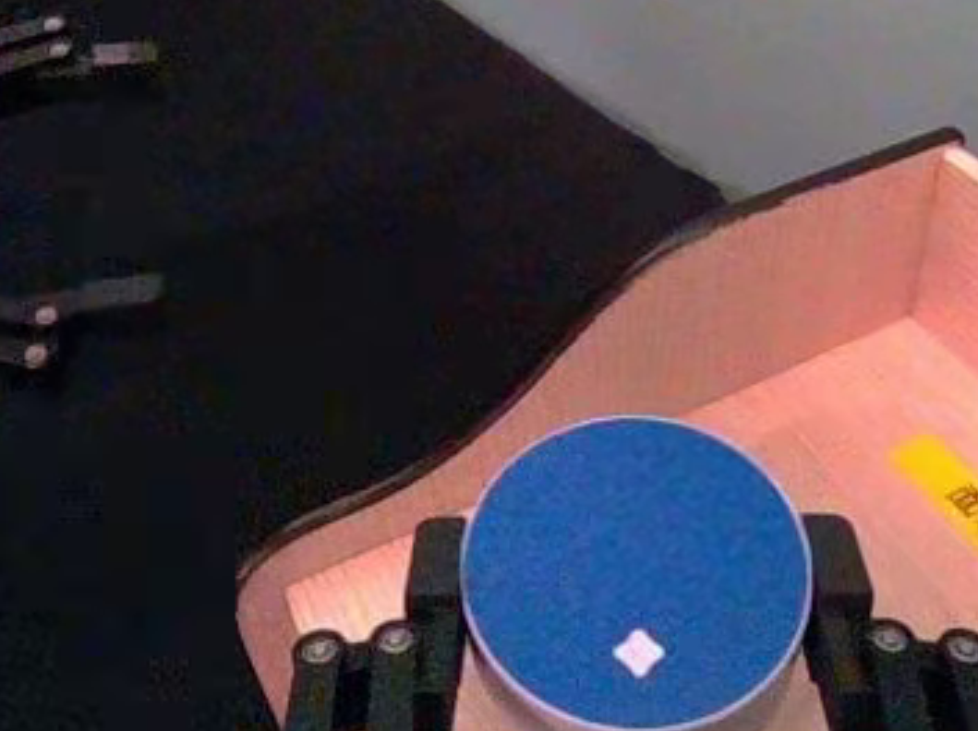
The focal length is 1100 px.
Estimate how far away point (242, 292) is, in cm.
44.3
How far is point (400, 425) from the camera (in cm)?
38.3
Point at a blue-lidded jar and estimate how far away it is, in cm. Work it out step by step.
Location: (635, 574)
Opposite edges: (461, 575), (810, 575)
Span in the image = 810 - 461 = 349 px
True span ≈ 4.6 cm
Depth = focal length × true span / span in the image = 1100 × 4.6 / 349 = 14.5 cm
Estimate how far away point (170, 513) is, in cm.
35.5
